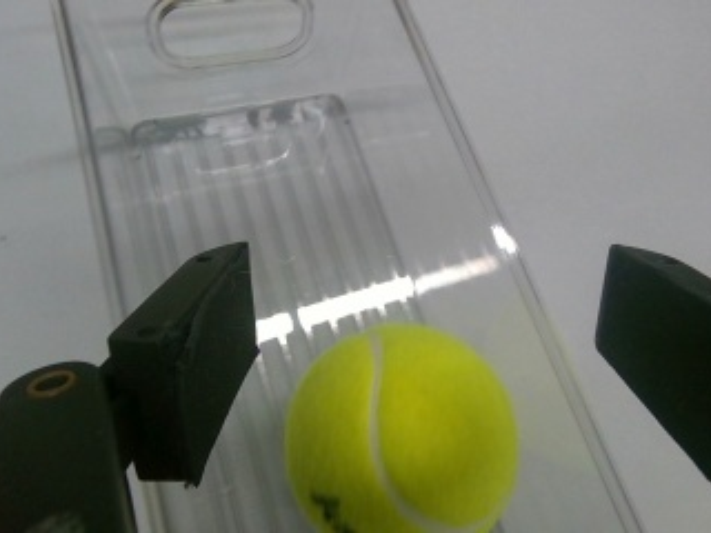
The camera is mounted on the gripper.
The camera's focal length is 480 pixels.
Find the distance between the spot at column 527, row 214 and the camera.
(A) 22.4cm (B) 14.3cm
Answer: A
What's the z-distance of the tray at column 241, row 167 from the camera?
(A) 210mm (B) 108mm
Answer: A
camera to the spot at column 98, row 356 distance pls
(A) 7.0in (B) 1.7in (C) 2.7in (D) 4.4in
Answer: A
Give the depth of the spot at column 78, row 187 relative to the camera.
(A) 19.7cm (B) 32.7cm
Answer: A
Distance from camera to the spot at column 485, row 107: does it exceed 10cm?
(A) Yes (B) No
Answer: A
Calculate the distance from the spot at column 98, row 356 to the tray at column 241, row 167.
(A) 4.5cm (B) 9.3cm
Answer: B
